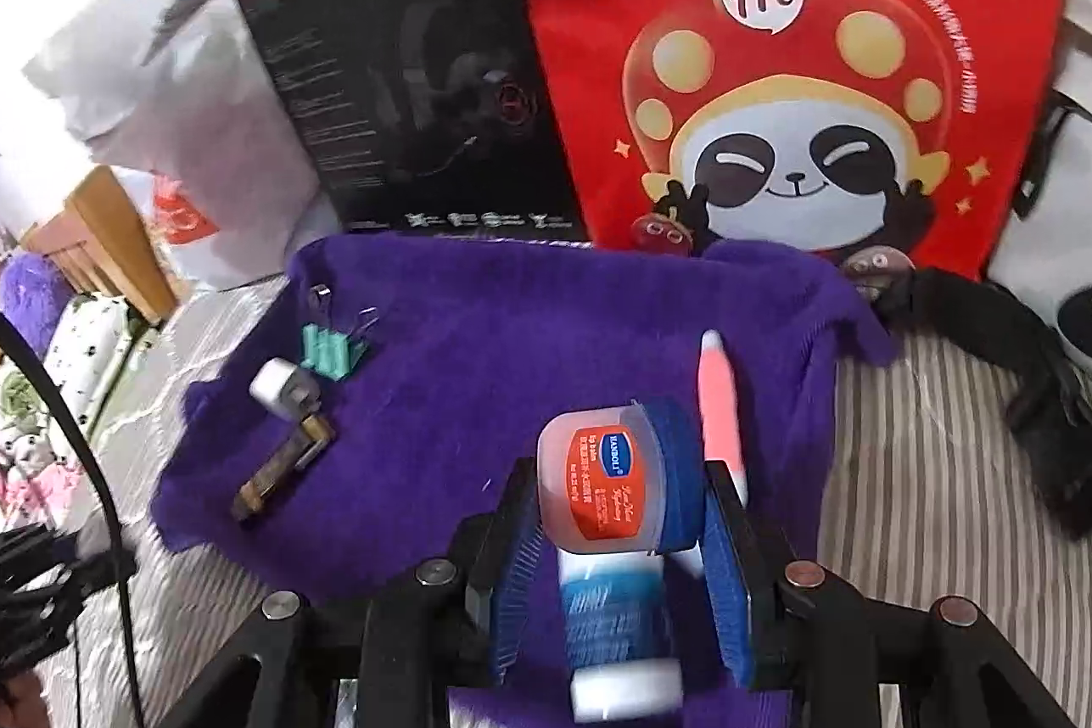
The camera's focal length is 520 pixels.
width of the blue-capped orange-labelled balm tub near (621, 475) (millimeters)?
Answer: Approximately 35 millimeters
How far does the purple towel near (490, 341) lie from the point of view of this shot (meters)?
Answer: Approximately 0.276 meters
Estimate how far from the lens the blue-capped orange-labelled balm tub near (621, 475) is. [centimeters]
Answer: Approximately 10.7 centimeters
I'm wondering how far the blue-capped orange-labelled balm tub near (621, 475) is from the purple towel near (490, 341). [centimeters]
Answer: Approximately 18.5 centimeters
